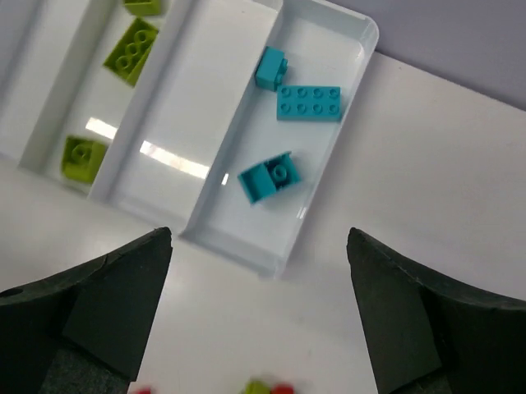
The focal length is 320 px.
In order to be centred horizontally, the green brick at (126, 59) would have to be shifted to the right.
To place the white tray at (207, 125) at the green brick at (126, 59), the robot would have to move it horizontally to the left in the image.
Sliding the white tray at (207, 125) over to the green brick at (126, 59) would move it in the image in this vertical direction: up.
